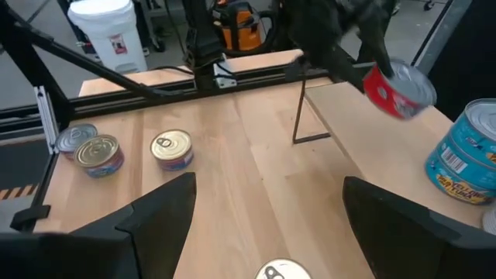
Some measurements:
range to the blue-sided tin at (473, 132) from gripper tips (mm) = 269
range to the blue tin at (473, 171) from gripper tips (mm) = 285
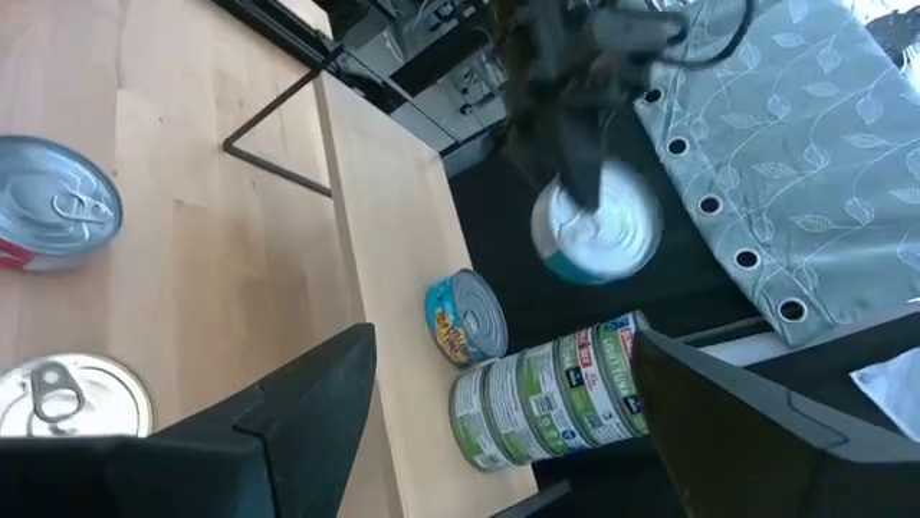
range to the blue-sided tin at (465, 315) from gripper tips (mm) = 280
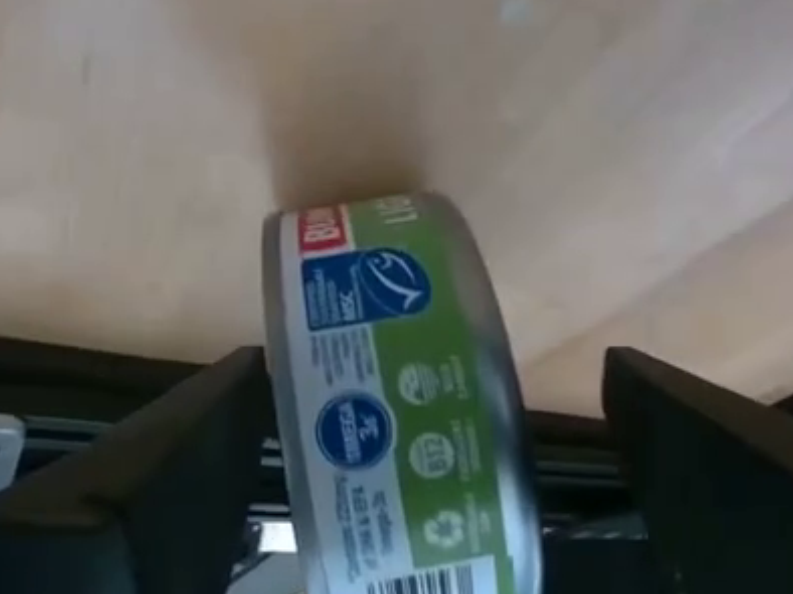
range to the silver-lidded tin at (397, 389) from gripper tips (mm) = 18
